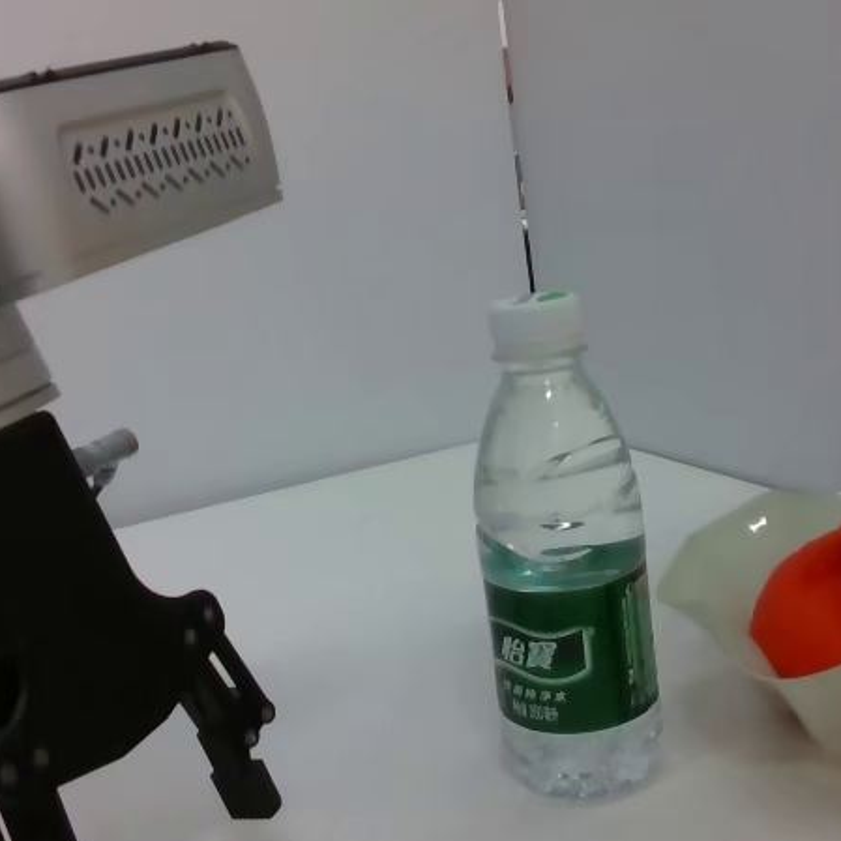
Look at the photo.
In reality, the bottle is 2.3 inches wide.
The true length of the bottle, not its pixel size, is 7.1 inches.
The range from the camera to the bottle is 15.3 inches.
